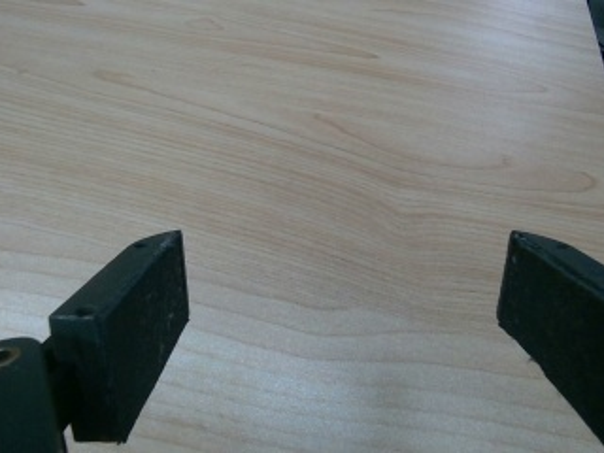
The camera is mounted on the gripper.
Question: I'd like the distance from the camera to point <295, 68>. Give it in metres. Leave out the unit.
Answer: 0.23

Question: How far back from the lens is point <384, 250>? Give it in metres. Leave out the unit.
Answer: 0.17

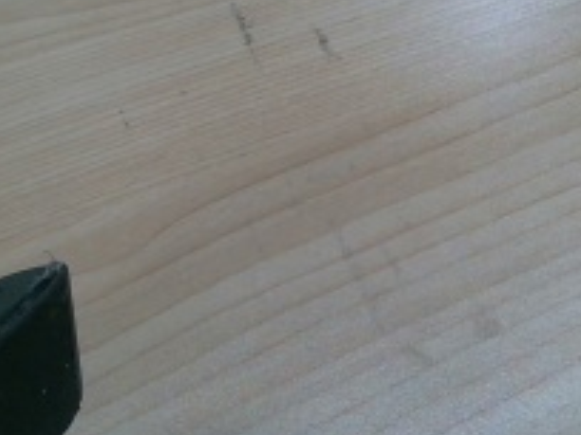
Question: I'd like the distance from the camera to point <311, 112>. Give it in metres. Leave out the unit.
Answer: 0.18

Question: How far back from the lens is point <437, 61>? Give it in metres. Leave out the unit.
Answer: 0.18

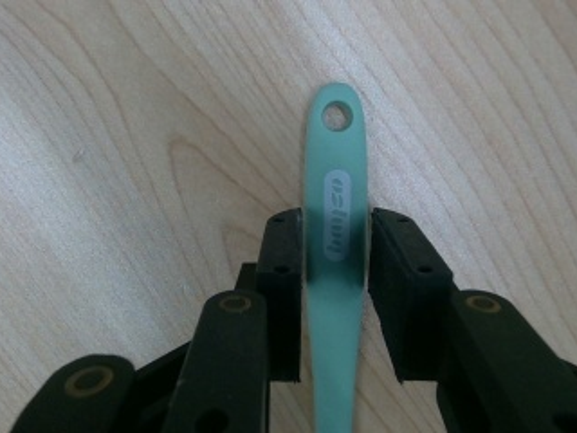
Question: I'd like the distance from the camera to point <60, 116>. Give it in metres. Leave out the unit.
Answer: 0.11

Question: How far back from the lens is point <384, 278>? Give it in metres. Leave out the unit.
Answer: 0.09

